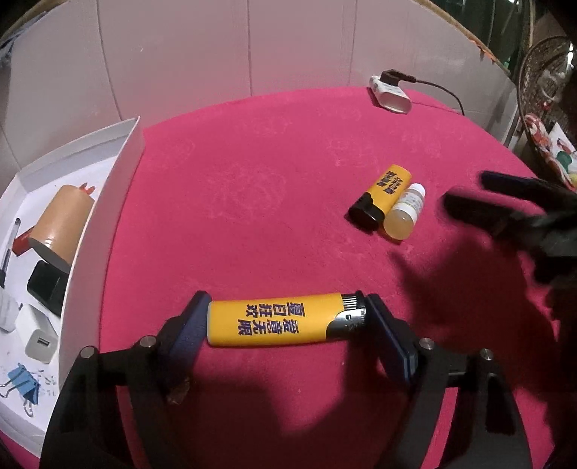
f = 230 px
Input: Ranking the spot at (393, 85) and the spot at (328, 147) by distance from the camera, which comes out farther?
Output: the spot at (393, 85)
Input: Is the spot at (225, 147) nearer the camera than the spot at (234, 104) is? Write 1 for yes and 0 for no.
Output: 1
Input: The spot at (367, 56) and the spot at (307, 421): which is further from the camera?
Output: the spot at (367, 56)
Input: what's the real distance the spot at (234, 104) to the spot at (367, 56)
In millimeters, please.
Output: around 276 mm
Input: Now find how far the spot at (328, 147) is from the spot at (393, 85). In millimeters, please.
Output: around 254 mm
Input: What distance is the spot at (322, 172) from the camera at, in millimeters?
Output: around 189 mm
